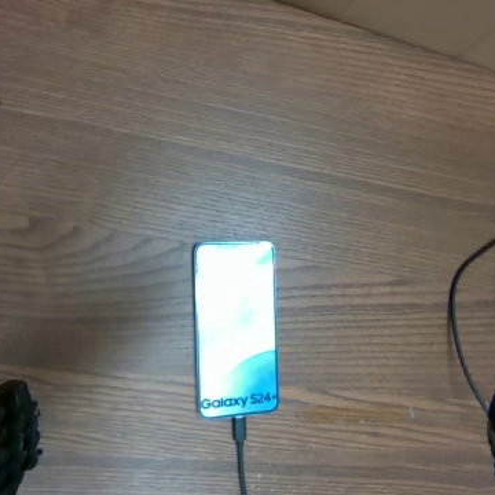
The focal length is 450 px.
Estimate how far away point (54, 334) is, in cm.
37.4
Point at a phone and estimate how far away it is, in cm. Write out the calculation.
Position in the image: (235, 266)
Edges: (233, 243), (238, 416)
Span in the image = sqrt((238 - 233)^2 + (416 - 243)^2) = 173 px
Physical span ≈ 15.7 cm
Depth = focal length * physical span / span in the image = 450 * 15.7 / 173 = 40.8 cm
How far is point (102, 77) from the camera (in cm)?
39.7
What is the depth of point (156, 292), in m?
0.399
